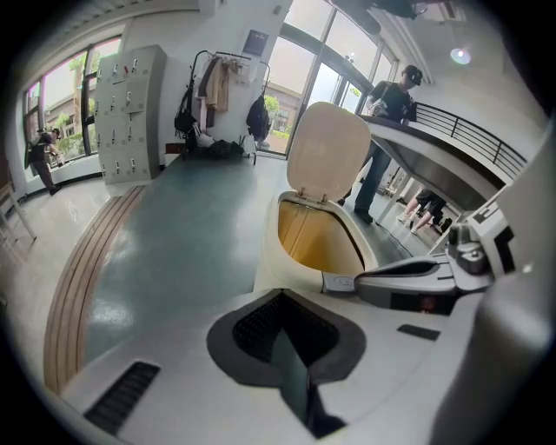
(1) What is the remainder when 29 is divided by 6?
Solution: The remainder is 5.
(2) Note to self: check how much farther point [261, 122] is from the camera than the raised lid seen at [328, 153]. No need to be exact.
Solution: 1.3 m
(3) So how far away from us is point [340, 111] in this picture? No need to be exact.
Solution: 0.2 m
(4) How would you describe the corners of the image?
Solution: Dark, with heavy vignetting.
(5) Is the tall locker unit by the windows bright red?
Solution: No, it is grey.
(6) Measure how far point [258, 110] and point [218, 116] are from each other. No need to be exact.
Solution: 0.6 m
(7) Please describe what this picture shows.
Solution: A wide-angle view of a bright indoor room shows an open bin in front of a robotic gripper, with lockers, a clothes rack, large windows and several people in the background.
